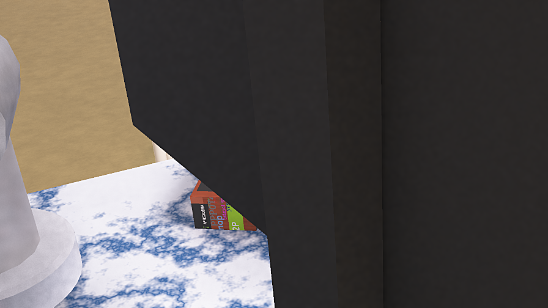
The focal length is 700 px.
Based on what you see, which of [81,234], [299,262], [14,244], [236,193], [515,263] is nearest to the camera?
[515,263]

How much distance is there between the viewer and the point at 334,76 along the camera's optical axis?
25.2cm

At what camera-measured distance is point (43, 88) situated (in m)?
2.75

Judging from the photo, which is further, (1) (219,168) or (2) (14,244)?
(2) (14,244)

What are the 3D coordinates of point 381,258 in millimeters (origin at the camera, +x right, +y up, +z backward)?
(46, -45, -304)

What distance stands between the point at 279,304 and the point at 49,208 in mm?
363

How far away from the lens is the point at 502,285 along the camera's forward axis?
248 mm

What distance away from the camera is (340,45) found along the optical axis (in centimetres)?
24.8

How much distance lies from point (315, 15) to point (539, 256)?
0.358ft

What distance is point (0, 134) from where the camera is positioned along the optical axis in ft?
1.46

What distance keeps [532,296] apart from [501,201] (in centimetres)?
3.4

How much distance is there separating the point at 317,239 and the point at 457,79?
97 mm

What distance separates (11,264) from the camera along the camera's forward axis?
51.1 centimetres

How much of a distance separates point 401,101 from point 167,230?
0.38 meters

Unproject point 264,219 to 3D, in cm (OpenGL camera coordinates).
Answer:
(-0.5, -3.7, -40.0)

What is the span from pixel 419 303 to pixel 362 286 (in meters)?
0.03

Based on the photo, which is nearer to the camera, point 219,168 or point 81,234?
point 219,168

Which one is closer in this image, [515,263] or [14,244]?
[515,263]

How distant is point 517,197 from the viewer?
0.23 m

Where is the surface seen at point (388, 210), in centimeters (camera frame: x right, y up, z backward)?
(4.7, -2.3, -29.2)

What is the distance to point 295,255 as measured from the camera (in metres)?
0.32

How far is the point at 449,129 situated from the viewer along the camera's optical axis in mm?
244

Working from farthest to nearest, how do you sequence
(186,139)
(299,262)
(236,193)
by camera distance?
(186,139) → (236,193) → (299,262)
